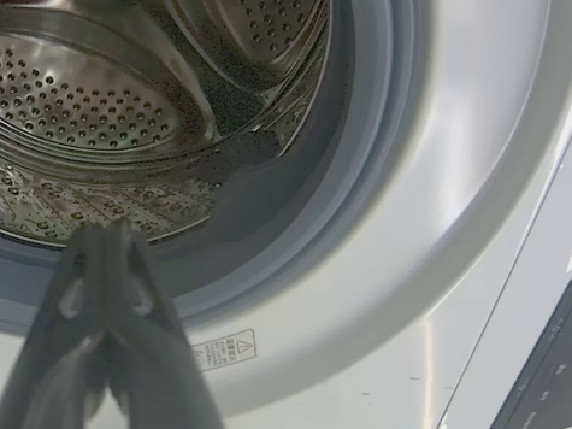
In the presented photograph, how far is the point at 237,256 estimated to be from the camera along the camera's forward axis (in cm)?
37.6

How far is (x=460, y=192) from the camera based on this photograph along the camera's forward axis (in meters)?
0.365

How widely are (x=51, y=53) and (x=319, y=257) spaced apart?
0.441 m

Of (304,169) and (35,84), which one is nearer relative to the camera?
(304,169)

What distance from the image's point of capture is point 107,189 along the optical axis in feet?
2.288

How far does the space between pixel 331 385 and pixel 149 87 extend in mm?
425

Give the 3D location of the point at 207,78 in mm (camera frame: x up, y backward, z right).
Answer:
(157, -687, -88)

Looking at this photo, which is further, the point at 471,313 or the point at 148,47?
the point at 148,47

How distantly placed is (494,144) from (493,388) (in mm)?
181

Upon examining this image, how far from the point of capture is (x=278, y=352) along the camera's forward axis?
0.413 meters

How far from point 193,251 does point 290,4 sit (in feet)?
1.142

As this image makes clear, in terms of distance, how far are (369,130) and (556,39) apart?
0.091 m

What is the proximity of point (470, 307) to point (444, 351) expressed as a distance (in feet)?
0.117

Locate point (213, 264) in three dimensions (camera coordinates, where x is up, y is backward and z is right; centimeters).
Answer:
(-3.2, -38.4, -4.6)

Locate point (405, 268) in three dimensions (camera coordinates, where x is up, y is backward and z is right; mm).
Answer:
(-32, -387, 68)

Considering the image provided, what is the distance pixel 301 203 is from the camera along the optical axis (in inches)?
14.04

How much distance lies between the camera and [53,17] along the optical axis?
0.611 metres

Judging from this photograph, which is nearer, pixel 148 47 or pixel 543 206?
pixel 543 206

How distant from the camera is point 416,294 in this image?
38.9 centimetres

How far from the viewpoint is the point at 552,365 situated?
45.1cm

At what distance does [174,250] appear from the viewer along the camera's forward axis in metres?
0.416
